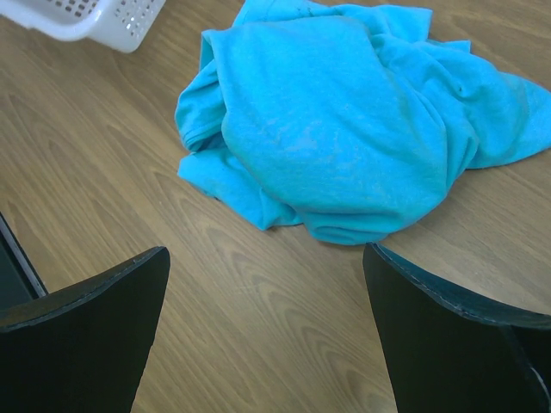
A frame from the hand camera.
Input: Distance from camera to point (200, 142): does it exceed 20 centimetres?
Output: Yes.
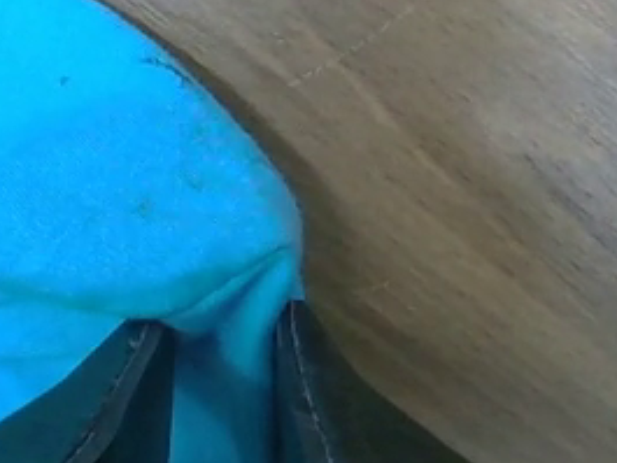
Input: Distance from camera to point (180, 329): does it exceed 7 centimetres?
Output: Yes.
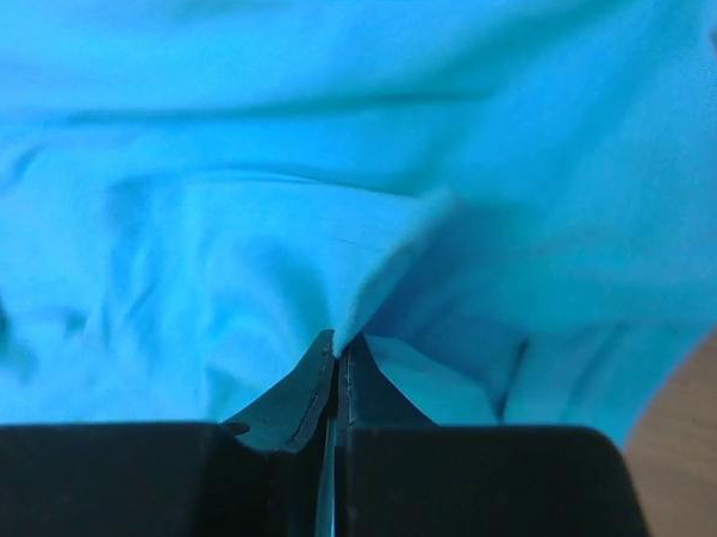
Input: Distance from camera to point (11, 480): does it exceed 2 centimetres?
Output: Yes.
